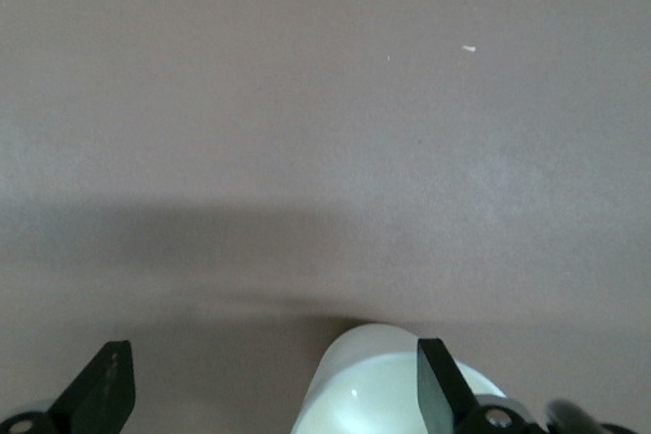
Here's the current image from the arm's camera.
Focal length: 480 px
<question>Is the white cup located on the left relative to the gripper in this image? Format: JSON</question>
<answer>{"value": false}</answer>
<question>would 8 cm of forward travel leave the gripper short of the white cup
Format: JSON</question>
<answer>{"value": false}</answer>
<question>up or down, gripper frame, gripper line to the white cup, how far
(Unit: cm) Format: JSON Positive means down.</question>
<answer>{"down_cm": 6.0}</answer>
